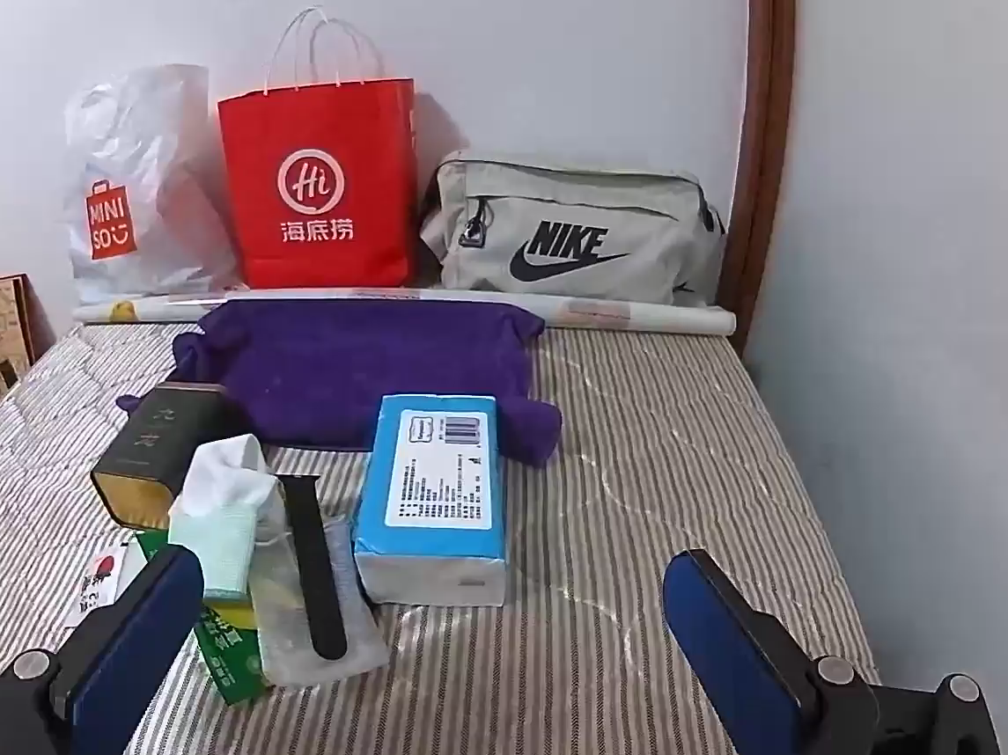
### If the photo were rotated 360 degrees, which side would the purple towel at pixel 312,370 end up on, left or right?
left

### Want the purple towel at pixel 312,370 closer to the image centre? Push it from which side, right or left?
left

